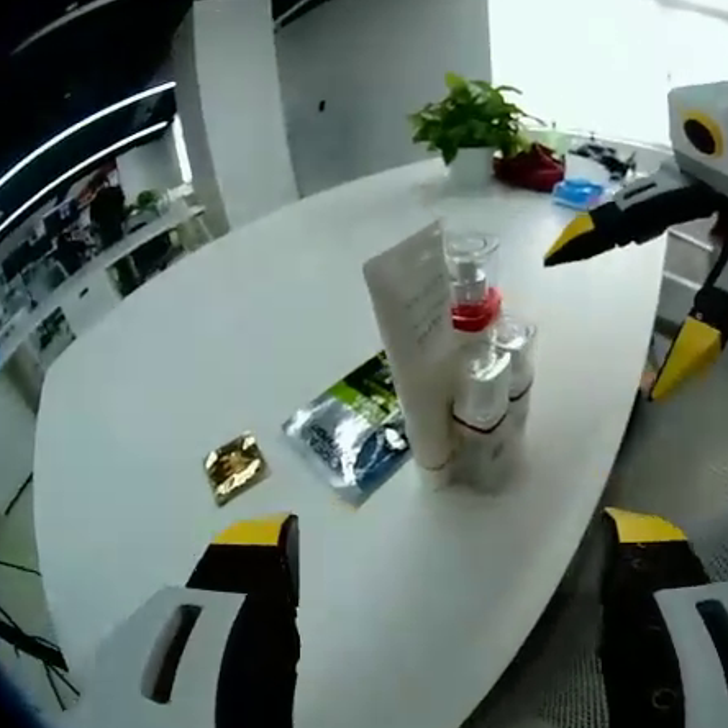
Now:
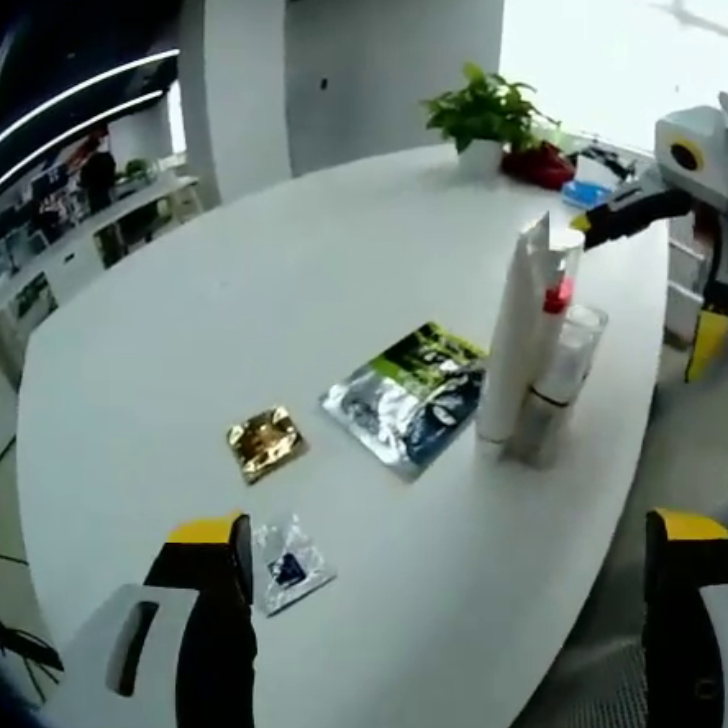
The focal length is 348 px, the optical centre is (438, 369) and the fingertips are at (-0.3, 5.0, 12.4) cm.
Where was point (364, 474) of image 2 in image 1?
[316, 498]
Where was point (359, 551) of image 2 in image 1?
[312, 571]
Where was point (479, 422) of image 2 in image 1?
[411, 448]
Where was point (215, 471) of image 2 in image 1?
[191, 493]
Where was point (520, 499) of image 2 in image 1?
[468, 523]
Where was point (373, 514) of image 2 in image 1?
[320, 536]
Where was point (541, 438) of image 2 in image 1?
[478, 464]
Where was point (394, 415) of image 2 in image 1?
[347, 441]
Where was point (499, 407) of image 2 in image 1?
[424, 434]
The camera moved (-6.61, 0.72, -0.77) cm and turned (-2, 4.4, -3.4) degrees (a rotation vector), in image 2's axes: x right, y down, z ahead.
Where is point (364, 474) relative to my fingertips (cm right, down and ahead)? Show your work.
In image 1: (316, 498)
Lens distortion: too large to triangulate
Estimated depth ≈ 25.5 cm
Right of the camera ≈ -5.7 cm
Down from the camera ≈ 8.1 cm
From the fingertips = (right, down, depth) − fingertips = (-5.7, 8.1, 25.5) − (-0.3, 5.0, 12.4) = (-5.4, 3.1, 13.1) cm
Between the fingers? no
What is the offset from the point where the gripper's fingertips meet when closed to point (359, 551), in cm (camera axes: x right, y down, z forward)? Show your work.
In image 1: (312, 571)
Lens distortion: too large to triangulate
Estimated depth ≈ 21.1 cm
Right of the camera ≈ -5.4 cm
Down from the camera ≈ 12.5 cm
From the fingertips = (right, down, depth) − fingertips = (-5.4, 12.5, 21.1) − (-0.3, 5.0, 12.4) = (-5.1, 7.5, 8.7) cm
Between the fingers? no
